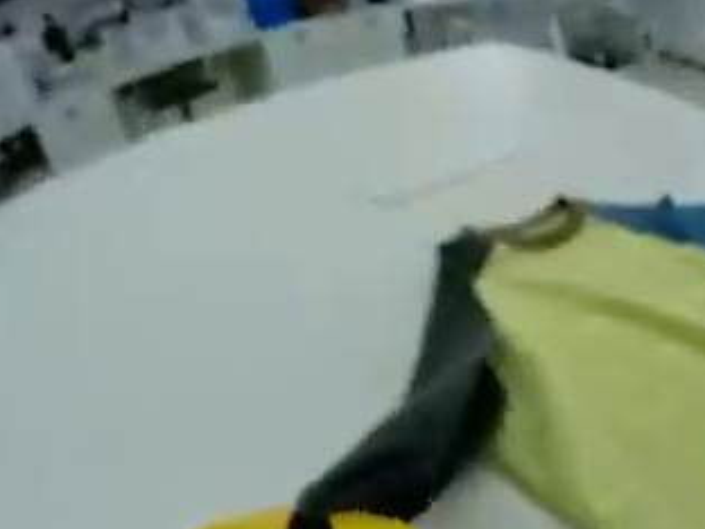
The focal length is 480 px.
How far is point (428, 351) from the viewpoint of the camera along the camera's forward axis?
353 mm

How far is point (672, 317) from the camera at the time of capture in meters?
0.327

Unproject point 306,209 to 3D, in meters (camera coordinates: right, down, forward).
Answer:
(-0.054, -0.066, 0.566)

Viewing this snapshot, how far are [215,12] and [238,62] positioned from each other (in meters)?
0.577

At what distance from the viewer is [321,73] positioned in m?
2.332

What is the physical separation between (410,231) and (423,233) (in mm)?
15

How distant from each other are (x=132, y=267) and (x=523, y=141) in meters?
0.551

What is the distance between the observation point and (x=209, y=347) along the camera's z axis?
1.295 ft

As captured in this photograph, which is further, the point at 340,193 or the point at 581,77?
the point at 581,77

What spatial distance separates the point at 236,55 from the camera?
2654 millimetres

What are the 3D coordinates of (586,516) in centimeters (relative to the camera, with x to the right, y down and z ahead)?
(13.9, 14.0, 22.5)

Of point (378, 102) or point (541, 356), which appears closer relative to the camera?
point (541, 356)

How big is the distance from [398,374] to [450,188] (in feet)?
0.938

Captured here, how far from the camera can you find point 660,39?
3.896 meters

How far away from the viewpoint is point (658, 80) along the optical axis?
3.177 metres

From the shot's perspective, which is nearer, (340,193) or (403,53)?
(340,193)

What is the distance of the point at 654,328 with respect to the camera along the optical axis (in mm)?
331
